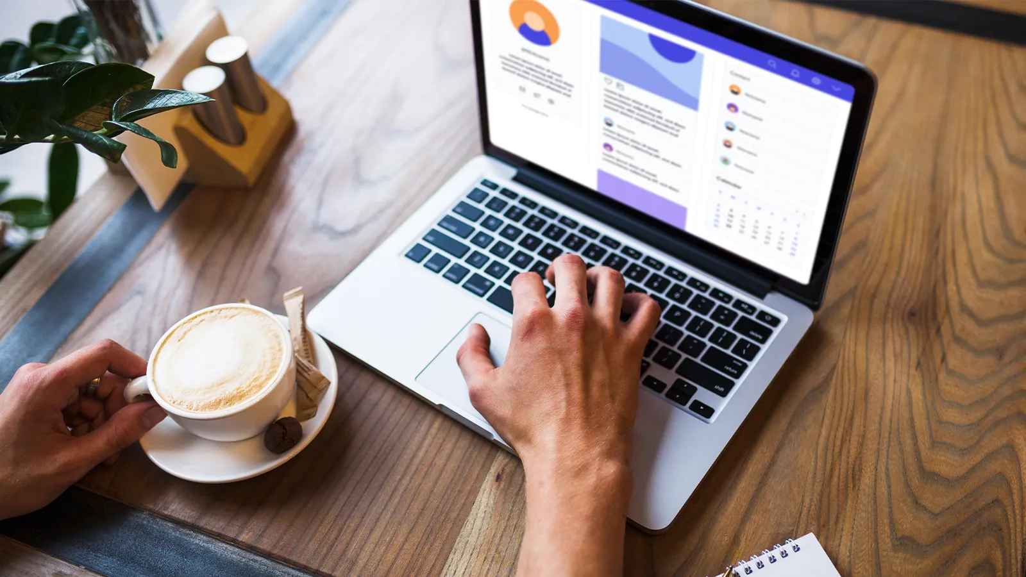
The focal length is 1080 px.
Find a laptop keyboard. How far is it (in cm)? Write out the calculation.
Location: (685, 300)
Opposite edges: (442, 217), (753, 361)
Span in pixels = √((753 − 442)² + (361 − 217)²) = 343 px
Actual span ≈ 26.7 cm
Depth = focal length × actual span ÷ span in pixels = 1080 × 26.7 ÷ 343 = 84.1 cm
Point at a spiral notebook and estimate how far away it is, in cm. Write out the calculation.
Location: (787, 561)
Opposite edges: (718, 576), (829, 558)
Span in pixels = √((829 − 718)² + (576 − 558)²) = 112 px
Actual span ≈ 7.3 cm
Depth = focal length × actual span ÷ span in pixels = 1080 × 7.3 ÷ 112 = 70.4 cm
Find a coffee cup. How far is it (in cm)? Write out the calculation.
Location: (220, 373)
Opposite edges: (124, 393), (292, 356)
Span in pixels = √((292 − 124)² + (393 − 356)²) = 172 px
Actual span ≈ 11.6 cm
Depth = focal length × actual span ÷ span in pixels = 1080 × 11.6 ÷ 172 = 72.8 cm
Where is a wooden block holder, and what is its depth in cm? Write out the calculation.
Location: (239, 156)
Opposite edges: (186, 175), (292, 114)
Span in pixels = √((292 − 186)² + (175 − 114)²) = 122 px
Actual span ≈ 10.7 cm
Depth = focal length × actual span ÷ span in pixels = 1080 × 10.7 ÷ 122 = 94.7 cm
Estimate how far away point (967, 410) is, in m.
0.78
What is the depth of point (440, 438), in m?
0.78
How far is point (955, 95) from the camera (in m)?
1.00
